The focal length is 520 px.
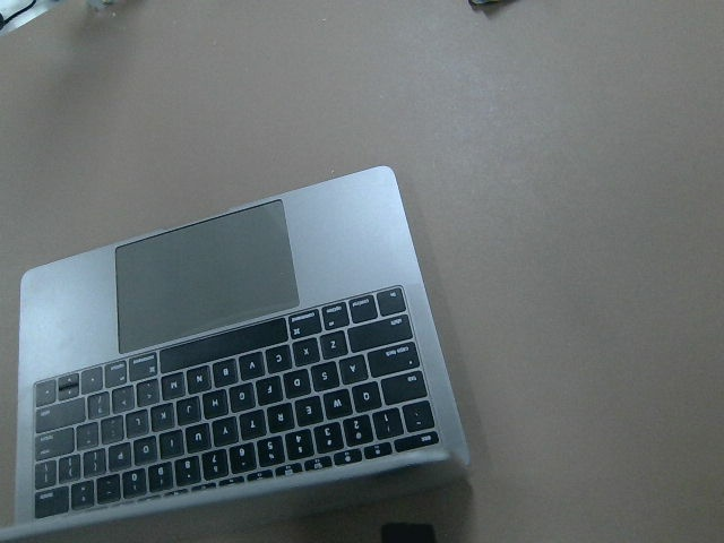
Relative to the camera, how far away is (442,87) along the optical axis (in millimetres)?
397

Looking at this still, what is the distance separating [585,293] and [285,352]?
7.68 inches

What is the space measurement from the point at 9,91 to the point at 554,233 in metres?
0.506

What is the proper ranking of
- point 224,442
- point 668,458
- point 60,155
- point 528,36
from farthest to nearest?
point 60,155 > point 528,36 > point 224,442 > point 668,458

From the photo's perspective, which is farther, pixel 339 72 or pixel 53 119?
pixel 53 119

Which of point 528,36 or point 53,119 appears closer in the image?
point 528,36

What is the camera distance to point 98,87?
0.470 meters

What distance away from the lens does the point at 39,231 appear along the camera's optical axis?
0.432 meters

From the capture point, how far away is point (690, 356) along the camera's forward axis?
30.4 cm

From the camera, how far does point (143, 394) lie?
1.167 feet

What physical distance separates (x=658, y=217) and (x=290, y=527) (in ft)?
0.989

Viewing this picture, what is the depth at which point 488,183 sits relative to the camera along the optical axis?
36.5 cm

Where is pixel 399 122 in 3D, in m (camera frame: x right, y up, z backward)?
(0.028, 0.111, -0.395)

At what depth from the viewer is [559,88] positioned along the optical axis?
0.377m

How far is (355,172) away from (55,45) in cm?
34.5

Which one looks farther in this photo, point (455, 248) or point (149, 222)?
point (149, 222)

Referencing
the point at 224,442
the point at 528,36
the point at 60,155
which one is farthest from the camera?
the point at 60,155

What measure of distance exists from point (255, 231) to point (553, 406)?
23.1 cm

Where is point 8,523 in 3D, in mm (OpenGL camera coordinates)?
(-244, -174, -356)

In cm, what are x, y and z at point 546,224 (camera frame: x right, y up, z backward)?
(12.2, 3.0, -34.7)

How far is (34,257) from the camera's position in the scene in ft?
1.392

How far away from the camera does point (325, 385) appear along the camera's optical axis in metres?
0.332

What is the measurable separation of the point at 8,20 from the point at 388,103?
0.584 meters
